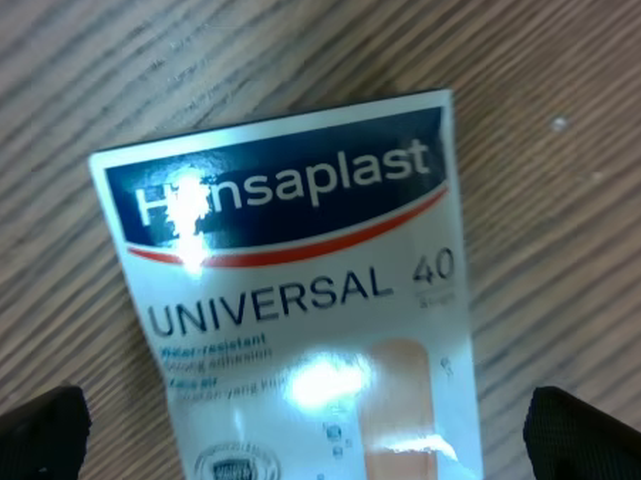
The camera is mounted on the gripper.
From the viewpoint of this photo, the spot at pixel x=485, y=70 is 13.4 centimeters away.
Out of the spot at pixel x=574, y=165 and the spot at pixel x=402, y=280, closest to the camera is the spot at pixel x=402, y=280.
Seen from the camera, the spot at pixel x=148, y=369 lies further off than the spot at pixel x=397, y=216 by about 4.5 centimeters.
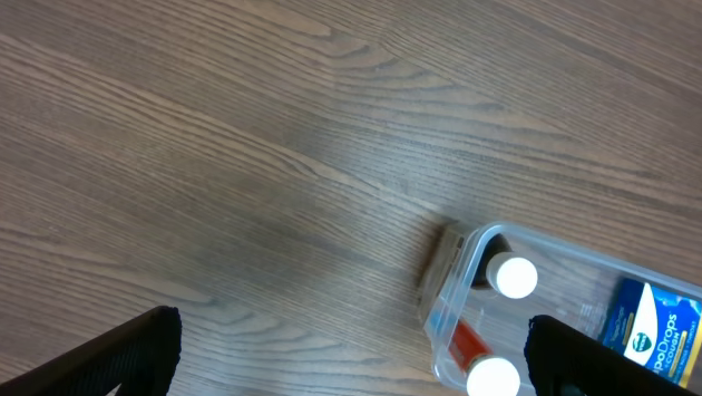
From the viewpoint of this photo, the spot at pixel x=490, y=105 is 36.0 centimeters away.
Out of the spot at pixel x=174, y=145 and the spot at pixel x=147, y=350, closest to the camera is the spot at pixel x=147, y=350.
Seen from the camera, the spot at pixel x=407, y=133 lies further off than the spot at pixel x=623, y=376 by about 29.3 centimeters.
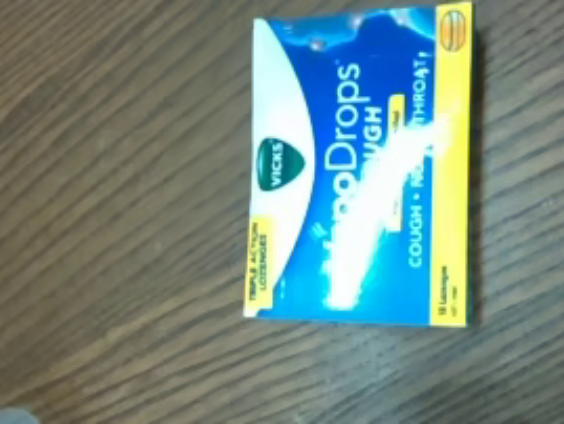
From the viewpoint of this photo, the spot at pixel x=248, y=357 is 28.0 centimeters away.
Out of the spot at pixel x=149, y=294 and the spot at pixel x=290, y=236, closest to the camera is the spot at pixel x=290, y=236.
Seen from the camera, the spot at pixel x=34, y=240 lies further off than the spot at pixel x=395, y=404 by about 6.2 centimeters.
